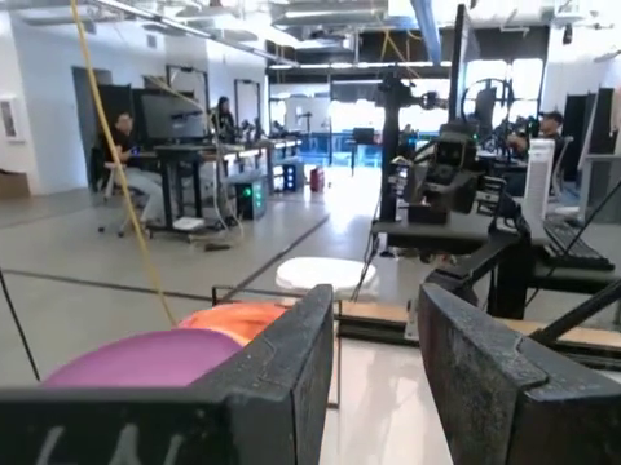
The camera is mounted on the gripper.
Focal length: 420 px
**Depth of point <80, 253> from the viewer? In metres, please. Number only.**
4.03

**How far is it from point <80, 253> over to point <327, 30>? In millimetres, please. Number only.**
3946

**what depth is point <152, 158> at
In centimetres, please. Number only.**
442

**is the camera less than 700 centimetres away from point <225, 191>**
yes

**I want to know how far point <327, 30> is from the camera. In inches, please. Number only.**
214

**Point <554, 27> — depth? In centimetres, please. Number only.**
475

